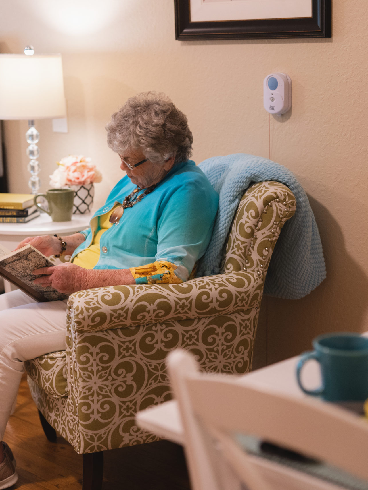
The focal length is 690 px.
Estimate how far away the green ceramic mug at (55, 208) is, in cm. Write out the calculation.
Edges: (34, 203), (73, 203)
Real size ~ 14.3 cm
Apparent size = 73 - 34 = 39 px
Depth = focal length * real size / apparent size = 690 * 14.3 / 39 = 253.0 cm
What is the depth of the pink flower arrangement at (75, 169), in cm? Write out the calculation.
Edges: (50, 180), (101, 174)
Real size ~ 19.5 cm
Apparent size = sqrt((101 - 50)**2 + (180 - 174)**2) = 51 px
Depth = focal length * real size / apparent size = 690 * 19.5 / 51 = 263.8 cm
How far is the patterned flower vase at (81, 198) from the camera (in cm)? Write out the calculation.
Edges: (82, 185), (82, 214)
Real size ~ 11.2 cm
Apparent size = 214 - 185 = 29 px
Depth = focal length * real size / apparent size = 690 * 11.2 / 29 = 266.5 cm
